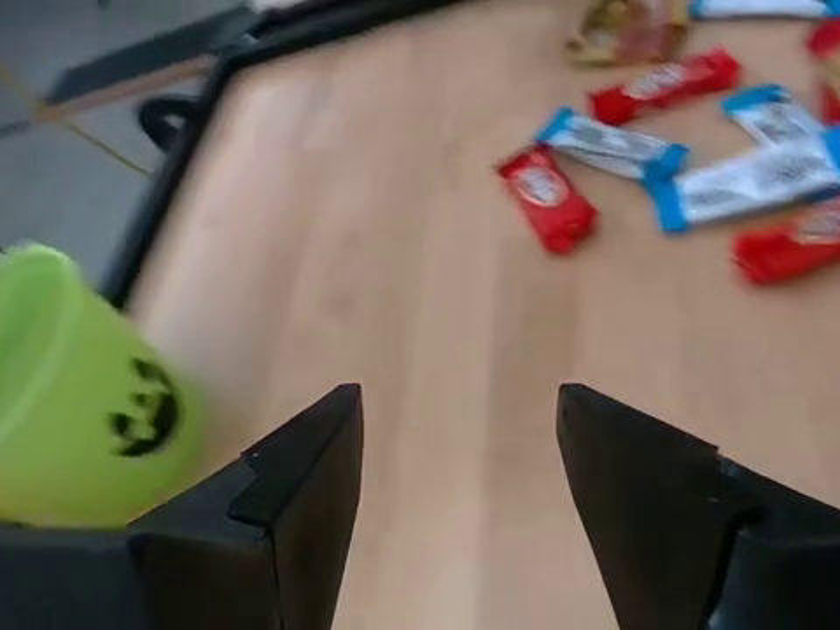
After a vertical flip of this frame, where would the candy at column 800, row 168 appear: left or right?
right
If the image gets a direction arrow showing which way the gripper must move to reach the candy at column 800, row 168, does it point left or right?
right
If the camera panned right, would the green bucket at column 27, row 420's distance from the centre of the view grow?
yes
